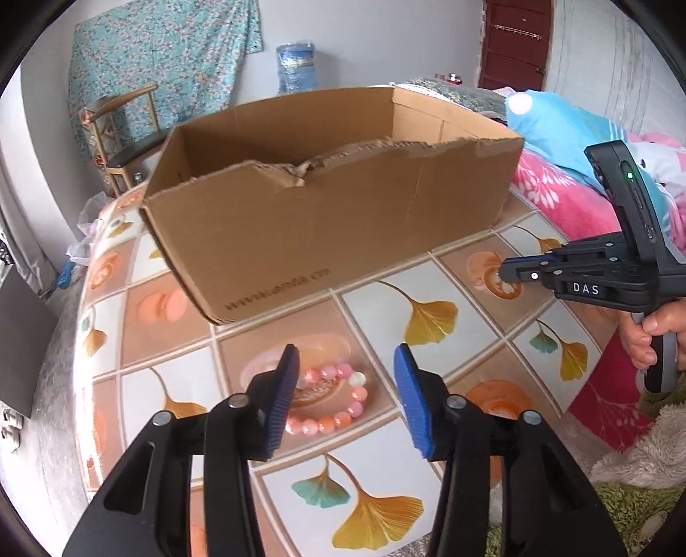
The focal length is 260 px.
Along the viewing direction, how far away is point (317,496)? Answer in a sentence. From where the picture was taken, point (317,496) is about 111 mm away.
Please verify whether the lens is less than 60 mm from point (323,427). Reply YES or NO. NO
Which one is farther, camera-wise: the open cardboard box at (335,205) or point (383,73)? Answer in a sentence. Comparing the open cardboard box at (335,205) with point (383,73), the object at greater depth is point (383,73).
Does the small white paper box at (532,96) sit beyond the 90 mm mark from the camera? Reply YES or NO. The camera can't see the small white paper box from here.
